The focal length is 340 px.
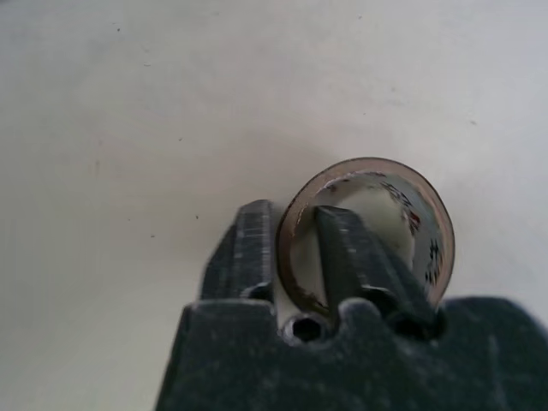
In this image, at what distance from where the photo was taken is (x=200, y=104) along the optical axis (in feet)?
0.38

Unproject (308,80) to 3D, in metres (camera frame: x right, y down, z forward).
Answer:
(0.014, -0.043, 0.120)

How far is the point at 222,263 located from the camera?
7.1 centimetres

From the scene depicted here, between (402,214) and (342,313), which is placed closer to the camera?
(342,313)

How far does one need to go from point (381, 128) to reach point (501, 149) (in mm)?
45

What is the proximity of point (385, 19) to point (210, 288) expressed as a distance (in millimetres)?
116

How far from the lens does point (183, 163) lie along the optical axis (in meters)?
0.11

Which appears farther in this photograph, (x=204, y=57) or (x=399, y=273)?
(x=204, y=57)

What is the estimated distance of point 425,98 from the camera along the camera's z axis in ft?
0.40

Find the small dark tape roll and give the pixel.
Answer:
(374, 229)

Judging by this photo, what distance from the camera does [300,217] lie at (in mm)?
113

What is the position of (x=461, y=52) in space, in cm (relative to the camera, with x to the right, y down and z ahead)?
(7.1, -5.5, 12.5)

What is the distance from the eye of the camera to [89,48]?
0.12 meters

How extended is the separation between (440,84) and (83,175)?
130 mm

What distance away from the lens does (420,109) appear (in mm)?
122

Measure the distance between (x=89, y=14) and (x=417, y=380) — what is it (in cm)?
14.1

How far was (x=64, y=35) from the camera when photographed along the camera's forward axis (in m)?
0.12
